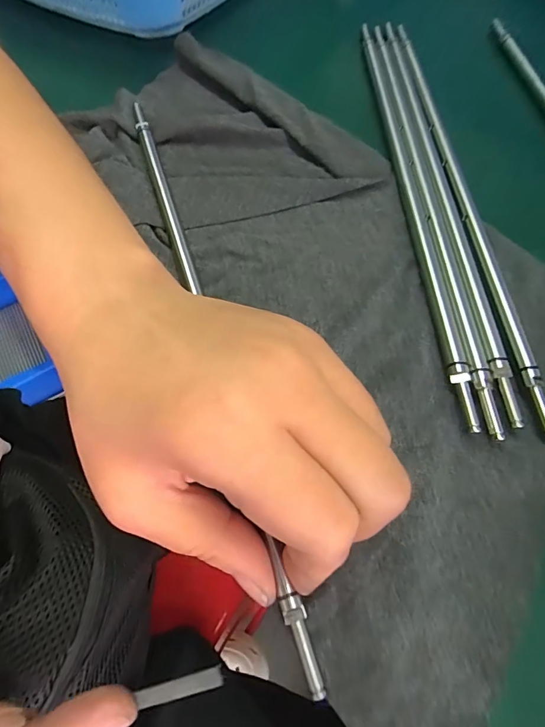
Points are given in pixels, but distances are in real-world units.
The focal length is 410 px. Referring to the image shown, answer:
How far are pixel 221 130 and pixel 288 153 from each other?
38 mm

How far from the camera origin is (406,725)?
114 millimetres

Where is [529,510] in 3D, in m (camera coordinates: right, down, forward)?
(0.088, 0.050, 0.140)

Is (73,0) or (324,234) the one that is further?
(73,0)

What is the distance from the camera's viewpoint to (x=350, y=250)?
190 millimetres

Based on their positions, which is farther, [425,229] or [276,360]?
[425,229]

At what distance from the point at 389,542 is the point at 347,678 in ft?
0.133

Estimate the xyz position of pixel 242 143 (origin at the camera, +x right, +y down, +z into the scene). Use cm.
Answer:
(-1.6, -12.0, 22.3)

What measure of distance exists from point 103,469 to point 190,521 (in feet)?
0.096

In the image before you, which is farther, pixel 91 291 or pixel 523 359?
pixel 523 359

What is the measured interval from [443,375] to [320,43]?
16.82 inches

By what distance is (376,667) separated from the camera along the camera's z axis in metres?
0.120

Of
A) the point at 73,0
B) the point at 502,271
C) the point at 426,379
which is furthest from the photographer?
the point at 73,0

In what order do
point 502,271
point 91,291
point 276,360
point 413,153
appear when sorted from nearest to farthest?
point 276,360 → point 91,291 → point 502,271 → point 413,153

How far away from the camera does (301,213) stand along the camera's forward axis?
201 mm

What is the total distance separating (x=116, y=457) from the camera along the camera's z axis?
11.3 centimetres

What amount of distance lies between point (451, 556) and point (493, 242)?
0.463 feet

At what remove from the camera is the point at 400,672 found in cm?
11.9

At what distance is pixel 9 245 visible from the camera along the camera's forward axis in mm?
138

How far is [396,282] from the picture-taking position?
18.1cm

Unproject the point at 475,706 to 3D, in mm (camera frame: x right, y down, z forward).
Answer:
(59, 99, 118)

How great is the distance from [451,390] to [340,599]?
0.085m

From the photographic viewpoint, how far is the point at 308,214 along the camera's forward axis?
200mm
